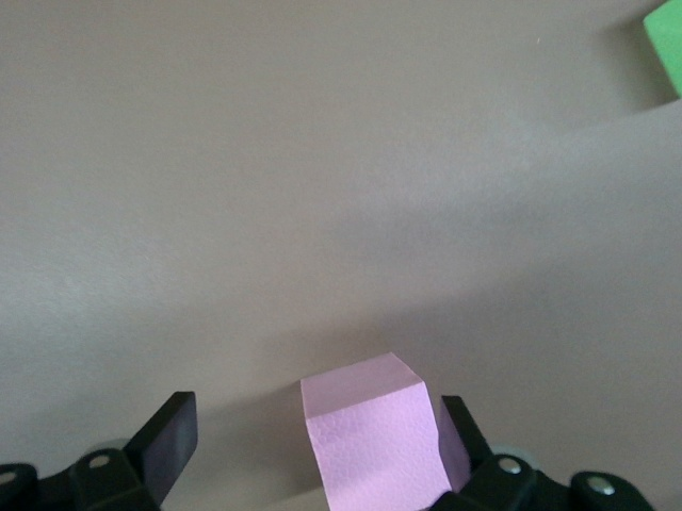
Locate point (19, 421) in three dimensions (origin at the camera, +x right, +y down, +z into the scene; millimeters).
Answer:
(-177, 88, 224)

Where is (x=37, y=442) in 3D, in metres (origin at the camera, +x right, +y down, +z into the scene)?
(-0.168, 0.100, 0.225)

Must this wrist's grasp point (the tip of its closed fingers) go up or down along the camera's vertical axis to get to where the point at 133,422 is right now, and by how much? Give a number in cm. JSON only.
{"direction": "down", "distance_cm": 3.0}

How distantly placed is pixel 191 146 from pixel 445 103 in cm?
16.0

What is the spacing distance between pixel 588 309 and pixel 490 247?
80mm

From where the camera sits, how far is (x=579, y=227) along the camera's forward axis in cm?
27.5

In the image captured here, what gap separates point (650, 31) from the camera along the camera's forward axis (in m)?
0.270

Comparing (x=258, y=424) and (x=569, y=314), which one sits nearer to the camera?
(x=258, y=424)

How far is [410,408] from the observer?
0.195 m

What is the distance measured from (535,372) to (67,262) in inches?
11.47

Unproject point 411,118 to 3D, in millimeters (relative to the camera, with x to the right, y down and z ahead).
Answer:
(43, -90, 261)

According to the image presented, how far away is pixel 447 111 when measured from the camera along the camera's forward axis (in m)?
0.264

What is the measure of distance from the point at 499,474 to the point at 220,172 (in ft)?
0.685

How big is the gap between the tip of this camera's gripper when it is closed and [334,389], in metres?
0.054

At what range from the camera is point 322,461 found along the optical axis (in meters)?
0.189

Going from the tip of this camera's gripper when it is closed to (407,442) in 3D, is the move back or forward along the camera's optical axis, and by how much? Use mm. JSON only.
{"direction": "forward", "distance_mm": 31}

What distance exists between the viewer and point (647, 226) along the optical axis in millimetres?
281

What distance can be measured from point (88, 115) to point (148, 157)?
4.0cm

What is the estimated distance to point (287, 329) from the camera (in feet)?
0.810

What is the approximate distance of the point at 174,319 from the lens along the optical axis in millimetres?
237

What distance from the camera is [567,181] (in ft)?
0.903

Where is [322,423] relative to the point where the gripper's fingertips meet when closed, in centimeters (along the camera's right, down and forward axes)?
(0.0, 1.3, 2.5)

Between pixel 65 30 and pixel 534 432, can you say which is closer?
pixel 65 30

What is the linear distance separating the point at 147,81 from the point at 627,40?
317 millimetres
